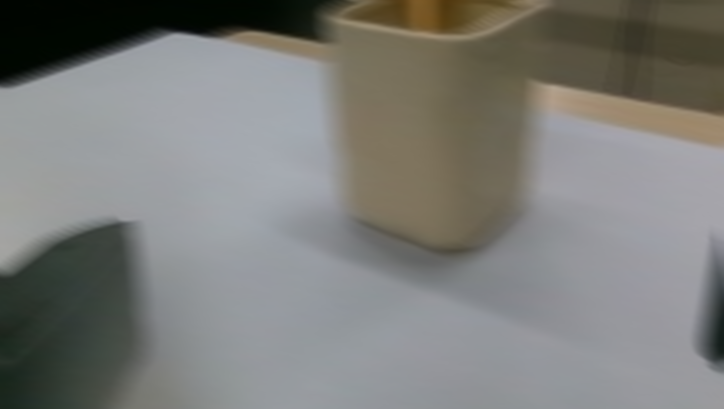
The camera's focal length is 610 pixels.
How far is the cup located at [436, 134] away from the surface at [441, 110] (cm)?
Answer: About 1.2 cm
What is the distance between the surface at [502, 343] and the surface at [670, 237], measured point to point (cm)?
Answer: About 11.3 cm
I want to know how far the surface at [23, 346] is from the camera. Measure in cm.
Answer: About 6.4 cm
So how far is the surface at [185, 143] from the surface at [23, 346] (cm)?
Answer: About 37.5 cm
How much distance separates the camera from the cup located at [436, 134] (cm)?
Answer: About 25.7 cm
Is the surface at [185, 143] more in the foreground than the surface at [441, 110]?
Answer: No
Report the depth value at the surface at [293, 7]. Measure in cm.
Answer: About 150.0 cm
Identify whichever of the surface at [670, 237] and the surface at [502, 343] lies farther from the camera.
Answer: The surface at [670, 237]
